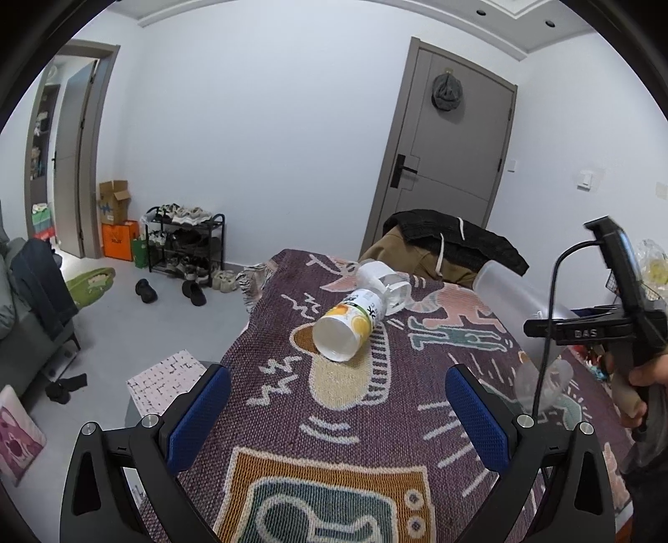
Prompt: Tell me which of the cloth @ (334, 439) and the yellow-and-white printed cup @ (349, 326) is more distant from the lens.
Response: The yellow-and-white printed cup, I'd say.

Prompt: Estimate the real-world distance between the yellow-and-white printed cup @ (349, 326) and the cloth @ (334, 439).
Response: Estimated: 5.1 in.

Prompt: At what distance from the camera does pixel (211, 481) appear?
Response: It's 5.9 in away.

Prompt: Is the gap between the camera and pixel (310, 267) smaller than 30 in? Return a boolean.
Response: true

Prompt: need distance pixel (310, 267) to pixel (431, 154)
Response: ~58.9 in

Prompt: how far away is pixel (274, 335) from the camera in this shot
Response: Maybe 12.6 in.

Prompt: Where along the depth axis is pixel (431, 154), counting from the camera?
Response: Roughly 58.9 in from the viewpoint.

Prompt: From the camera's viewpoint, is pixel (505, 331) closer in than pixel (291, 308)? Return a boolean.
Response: false

